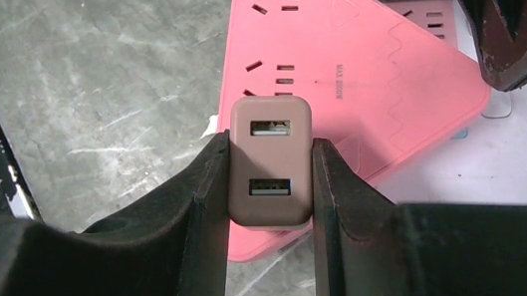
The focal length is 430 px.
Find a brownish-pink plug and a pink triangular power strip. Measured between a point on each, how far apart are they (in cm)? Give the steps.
Brownish-pink plug: pixel (271, 174), depth: about 12.9 cm
Pink triangular power strip: pixel (333, 55), depth: about 19.0 cm
Difference across the image: about 4.7 cm
Depth difference = 19.0 - 12.9 = 6.1 cm
Distance = sqrt(difference across the image^2 + depth difference^2) = sqrt(4.7^2 + 6.1^2) = 7.7 cm
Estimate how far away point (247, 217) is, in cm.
12.7
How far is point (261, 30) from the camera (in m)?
0.195
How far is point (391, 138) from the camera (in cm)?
17.6
